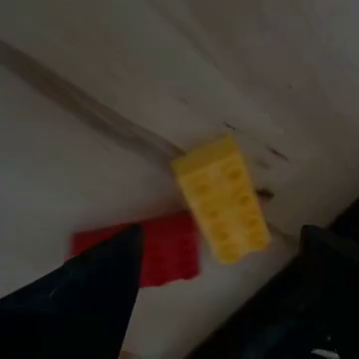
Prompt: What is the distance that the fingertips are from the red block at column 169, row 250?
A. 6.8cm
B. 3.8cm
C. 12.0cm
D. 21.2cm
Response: A

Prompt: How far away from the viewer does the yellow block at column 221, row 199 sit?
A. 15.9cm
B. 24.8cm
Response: A

